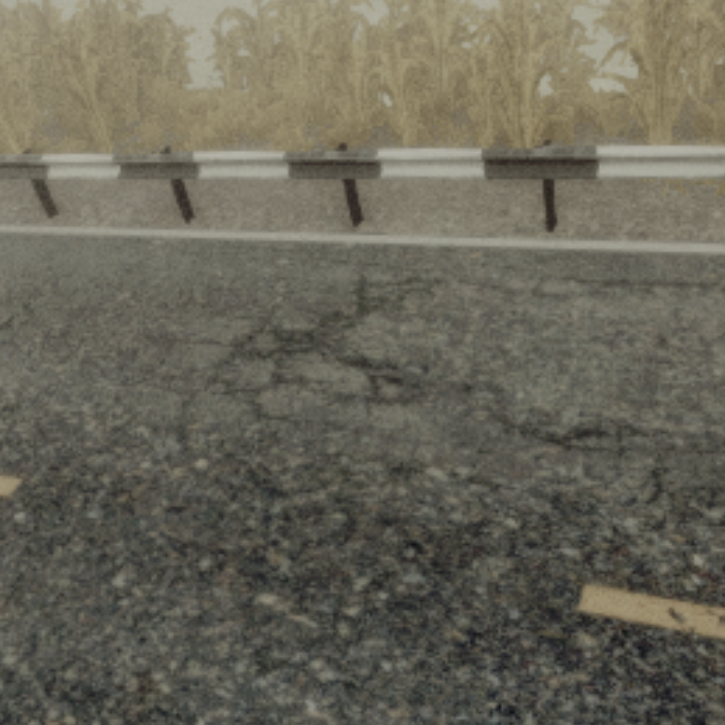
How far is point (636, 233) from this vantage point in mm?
7979

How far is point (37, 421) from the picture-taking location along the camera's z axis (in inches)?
281

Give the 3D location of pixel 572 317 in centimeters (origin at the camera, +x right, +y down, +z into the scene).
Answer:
(160, -36, 696)

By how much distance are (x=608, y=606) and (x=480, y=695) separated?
859 mm

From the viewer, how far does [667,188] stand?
8.51m

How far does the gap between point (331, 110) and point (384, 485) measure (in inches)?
254

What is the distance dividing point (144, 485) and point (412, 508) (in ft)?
6.45

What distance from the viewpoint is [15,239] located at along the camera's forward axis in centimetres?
1002

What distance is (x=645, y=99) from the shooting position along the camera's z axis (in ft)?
27.7

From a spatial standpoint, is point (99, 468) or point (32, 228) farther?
point (32, 228)

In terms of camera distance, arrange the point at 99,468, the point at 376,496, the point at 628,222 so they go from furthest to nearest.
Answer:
the point at 628,222 → the point at 99,468 → the point at 376,496

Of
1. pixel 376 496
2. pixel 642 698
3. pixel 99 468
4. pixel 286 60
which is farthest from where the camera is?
pixel 286 60

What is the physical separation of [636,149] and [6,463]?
5.56m

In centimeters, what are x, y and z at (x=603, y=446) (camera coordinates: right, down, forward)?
(152, 52, 583)

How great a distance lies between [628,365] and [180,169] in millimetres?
5069

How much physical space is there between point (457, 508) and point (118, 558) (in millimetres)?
2225

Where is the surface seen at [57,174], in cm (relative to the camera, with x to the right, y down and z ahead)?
(-342, -211, 976)

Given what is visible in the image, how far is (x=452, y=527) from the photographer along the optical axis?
554 centimetres

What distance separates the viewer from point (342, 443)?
6292 millimetres

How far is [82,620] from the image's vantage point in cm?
553

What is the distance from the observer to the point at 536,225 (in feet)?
27.6

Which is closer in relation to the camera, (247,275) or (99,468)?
(99,468)

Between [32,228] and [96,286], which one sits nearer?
[96,286]
